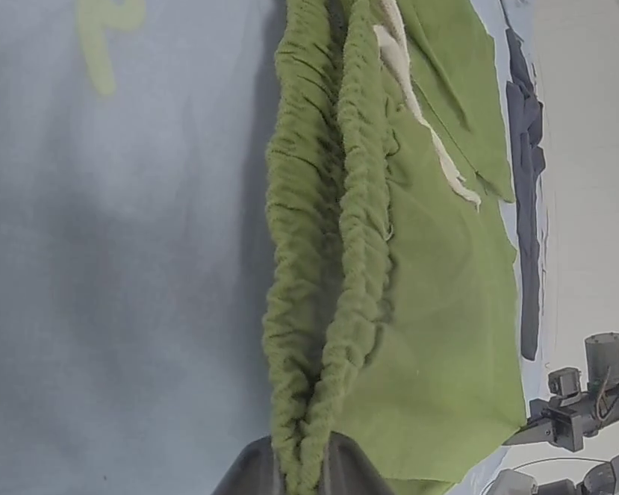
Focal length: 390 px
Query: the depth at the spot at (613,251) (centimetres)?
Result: Roughly 93.7 cm.
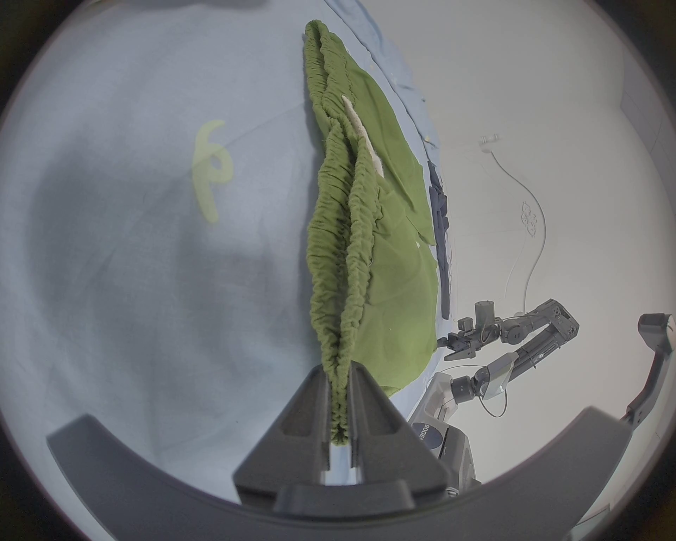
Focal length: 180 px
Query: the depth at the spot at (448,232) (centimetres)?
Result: Roughly 107.8 cm.
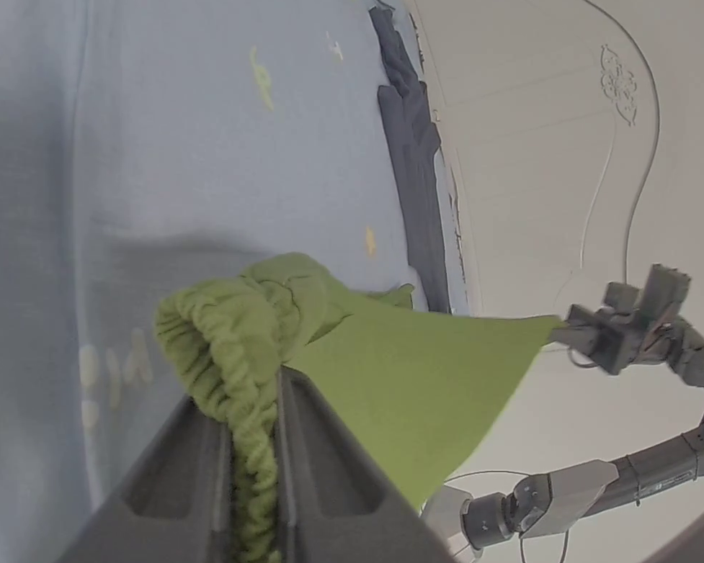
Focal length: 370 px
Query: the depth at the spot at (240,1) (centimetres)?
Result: Roughly 22.8 cm.
